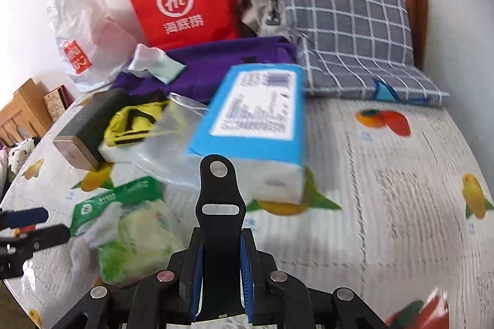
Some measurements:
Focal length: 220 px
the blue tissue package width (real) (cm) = 8.7
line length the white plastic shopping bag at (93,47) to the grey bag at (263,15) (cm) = 39.8
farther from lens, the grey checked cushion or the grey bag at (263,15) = grey bag
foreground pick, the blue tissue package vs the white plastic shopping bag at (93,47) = blue tissue package
